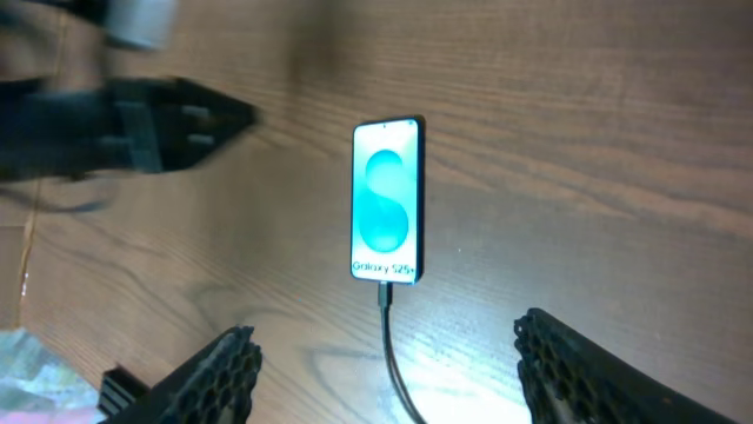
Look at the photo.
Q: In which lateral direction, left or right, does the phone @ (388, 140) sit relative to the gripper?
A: Right.
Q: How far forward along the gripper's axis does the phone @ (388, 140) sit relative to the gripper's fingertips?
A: 29.9 centimeters.
